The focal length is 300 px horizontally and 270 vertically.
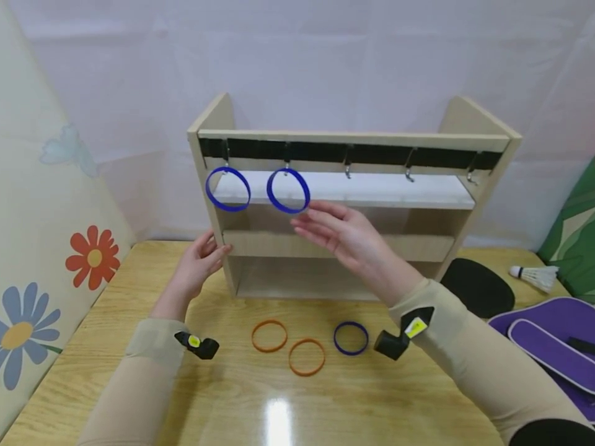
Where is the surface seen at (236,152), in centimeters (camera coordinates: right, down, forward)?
(-7.9, -9.9, 38.5)

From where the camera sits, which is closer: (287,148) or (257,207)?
(287,148)

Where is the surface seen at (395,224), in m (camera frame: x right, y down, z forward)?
(0.235, 0.003, 0.727)

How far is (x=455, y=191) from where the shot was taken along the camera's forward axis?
487 millimetres

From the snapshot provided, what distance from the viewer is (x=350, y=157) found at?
0.398m

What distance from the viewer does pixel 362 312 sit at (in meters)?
0.609

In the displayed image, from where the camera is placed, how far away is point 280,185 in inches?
17.89

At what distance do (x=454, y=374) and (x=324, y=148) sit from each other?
1.059 ft

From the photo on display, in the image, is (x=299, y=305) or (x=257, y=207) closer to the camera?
(x=299, y=305)

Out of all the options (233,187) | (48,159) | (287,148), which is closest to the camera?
(287,148)

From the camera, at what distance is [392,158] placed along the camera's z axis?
0.397 metres

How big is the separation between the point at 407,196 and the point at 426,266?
0.173m

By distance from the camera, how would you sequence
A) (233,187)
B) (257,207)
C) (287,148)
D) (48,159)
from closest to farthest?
1. (287,148)
2. (233,187)
3. (48,159)
4. (257,207)

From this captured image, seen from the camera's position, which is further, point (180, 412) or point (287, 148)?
point (180, 412)

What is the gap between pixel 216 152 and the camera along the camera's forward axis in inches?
15.15

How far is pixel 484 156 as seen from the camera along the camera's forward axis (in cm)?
39.4

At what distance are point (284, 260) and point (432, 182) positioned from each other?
1.175ft

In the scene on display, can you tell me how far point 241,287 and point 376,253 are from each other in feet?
1.226

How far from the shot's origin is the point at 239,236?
20.69 inches

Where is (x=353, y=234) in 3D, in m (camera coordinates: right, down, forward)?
(0.069, 0.016, 0.376)

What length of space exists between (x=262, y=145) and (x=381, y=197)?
0.195m

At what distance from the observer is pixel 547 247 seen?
0.724 meters

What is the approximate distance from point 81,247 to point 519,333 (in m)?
0.824
